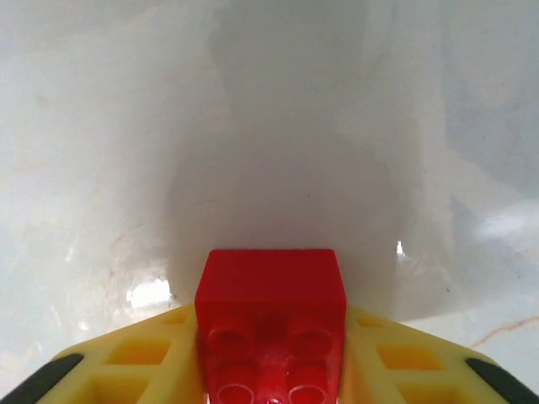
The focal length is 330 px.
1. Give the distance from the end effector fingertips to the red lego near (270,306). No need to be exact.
3 centimetres.
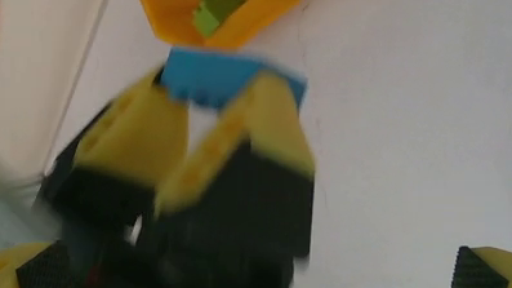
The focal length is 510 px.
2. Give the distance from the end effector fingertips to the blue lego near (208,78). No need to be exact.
13 centimetres.
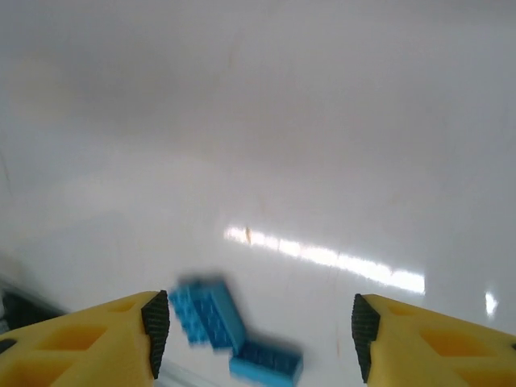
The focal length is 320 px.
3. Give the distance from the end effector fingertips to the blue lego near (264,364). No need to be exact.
23 centimetres.
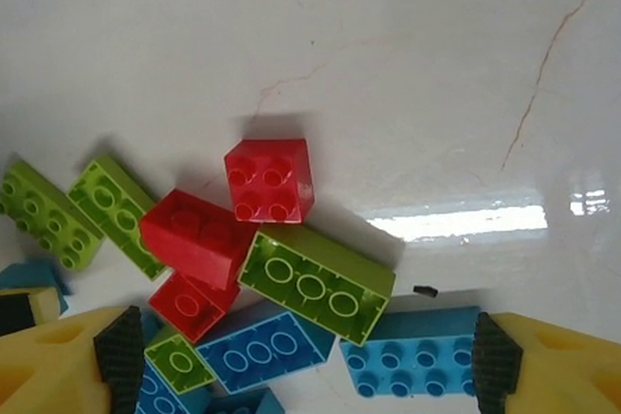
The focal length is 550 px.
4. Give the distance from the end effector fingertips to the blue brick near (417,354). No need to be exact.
16 centimetres.
